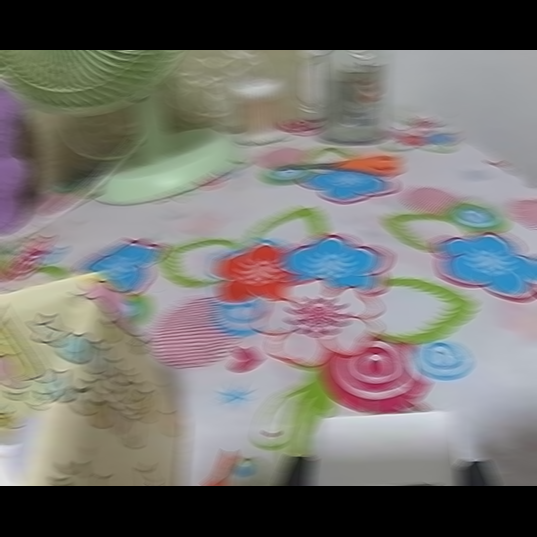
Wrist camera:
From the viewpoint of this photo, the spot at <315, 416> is 21 centimetres away.
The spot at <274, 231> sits 36 centimetres from the camera.
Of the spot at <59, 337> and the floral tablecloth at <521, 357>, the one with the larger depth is the floral tablecloth at <521, 357>.
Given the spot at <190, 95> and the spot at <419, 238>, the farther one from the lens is the spot at <190, 95>.
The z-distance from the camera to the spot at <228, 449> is 20 centimetres.
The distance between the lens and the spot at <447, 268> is 29 centimetres.
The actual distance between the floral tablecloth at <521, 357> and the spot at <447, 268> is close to 9 centimetres.
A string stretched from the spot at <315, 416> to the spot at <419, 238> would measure 17 centimetres.
